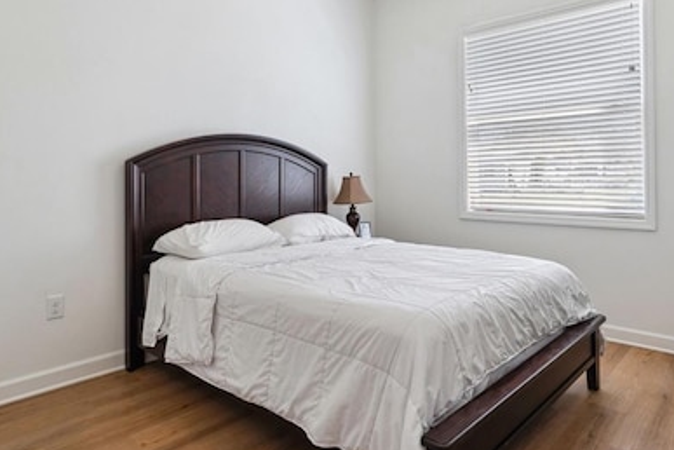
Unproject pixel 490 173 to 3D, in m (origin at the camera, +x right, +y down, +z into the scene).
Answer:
(1.20, -0.41, 3.78)

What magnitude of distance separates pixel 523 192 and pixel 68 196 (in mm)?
2985

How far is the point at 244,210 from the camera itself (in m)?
3.40

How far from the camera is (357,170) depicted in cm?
441

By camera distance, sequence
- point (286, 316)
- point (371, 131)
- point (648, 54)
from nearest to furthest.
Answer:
1. point (286, 316)
2. point (648, 54)
3. point (371, 131)

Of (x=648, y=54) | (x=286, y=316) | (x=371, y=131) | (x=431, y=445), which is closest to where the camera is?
(x=431, y=445)

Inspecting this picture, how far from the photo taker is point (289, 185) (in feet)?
12.2

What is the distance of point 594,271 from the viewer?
10.9 feet

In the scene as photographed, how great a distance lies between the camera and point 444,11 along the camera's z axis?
3907 mm

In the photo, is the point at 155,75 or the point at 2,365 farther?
the point at 155,75

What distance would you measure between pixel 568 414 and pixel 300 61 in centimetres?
297

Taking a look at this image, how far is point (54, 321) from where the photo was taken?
2681 millimetres

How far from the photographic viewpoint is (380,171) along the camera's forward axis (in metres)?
4.54

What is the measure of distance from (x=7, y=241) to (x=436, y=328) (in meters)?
2.14

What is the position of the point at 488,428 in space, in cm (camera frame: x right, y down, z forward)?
(51, 66, 171)

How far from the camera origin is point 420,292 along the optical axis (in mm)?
1941

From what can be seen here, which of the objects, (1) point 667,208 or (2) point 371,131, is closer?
(1) point 667,208

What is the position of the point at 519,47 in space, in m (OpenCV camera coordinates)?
(1.36, -1.32, 3.51)

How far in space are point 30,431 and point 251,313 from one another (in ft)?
3.60

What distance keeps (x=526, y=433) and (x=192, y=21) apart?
117 inches

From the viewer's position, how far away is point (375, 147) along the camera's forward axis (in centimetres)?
455

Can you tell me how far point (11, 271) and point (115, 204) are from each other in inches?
23.7
